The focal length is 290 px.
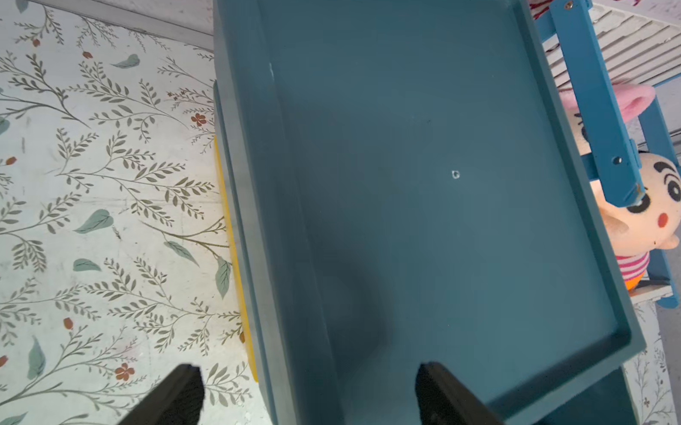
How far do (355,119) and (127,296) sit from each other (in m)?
0.268

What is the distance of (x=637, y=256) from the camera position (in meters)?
0.355

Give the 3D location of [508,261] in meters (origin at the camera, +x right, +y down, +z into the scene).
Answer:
(0.078, 0.022, 0.142)

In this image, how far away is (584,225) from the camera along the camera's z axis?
0.555 feet

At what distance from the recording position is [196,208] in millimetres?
295

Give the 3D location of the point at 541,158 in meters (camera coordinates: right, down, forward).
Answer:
(0.108, -0.028, 0.167)

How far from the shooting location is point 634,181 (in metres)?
0.226

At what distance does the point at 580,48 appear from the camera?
0.818 ft

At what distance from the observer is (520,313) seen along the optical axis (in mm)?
138

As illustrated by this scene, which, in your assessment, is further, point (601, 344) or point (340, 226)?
point (601, 344)

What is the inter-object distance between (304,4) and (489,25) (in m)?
0.112

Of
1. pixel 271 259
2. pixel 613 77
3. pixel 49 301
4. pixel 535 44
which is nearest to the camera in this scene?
pixel 271 259

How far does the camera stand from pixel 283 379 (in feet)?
0.330

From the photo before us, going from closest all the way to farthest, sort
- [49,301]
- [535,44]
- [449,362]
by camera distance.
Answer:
[449,362], [535,44], [49,301]

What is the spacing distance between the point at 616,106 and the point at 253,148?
27.8 cm

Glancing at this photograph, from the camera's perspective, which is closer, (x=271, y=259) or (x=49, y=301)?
(x=271, y=259)

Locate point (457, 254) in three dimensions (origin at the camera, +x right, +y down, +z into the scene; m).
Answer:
(0.051, 0.018, 0.132)

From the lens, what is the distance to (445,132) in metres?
0.144

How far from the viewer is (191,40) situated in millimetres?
331

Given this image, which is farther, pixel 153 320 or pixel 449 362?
pixel 153 320

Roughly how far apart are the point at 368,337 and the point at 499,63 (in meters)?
0.158

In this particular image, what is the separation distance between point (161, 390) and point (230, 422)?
0.833 feet

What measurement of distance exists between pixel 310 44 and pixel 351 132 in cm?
4.0
